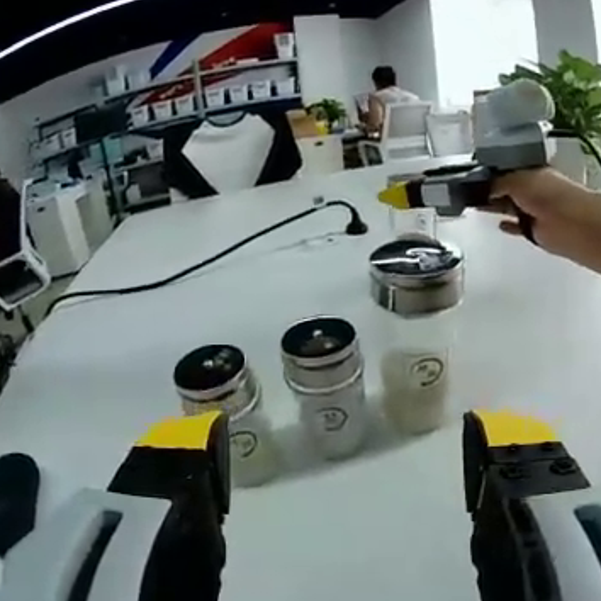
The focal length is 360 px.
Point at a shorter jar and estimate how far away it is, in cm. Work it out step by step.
Location: (321, 347)
Edge pixels: (295, 393), (362, 381)
Size in pixels = sqrt((362 - 295)^2 + (393 - 381)^2) = 68 px
True size: about 3.9 cm
Distance = focal length * true size / size in pixels = 360 * 3.9 / 68 = 20.6 cm
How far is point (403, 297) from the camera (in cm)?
18.8
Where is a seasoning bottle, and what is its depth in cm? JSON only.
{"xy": [415, 270], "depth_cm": 18.8}
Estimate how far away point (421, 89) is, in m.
4.32
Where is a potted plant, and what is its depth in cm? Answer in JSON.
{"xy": [584, 89], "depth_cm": 69.6}
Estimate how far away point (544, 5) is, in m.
2.04
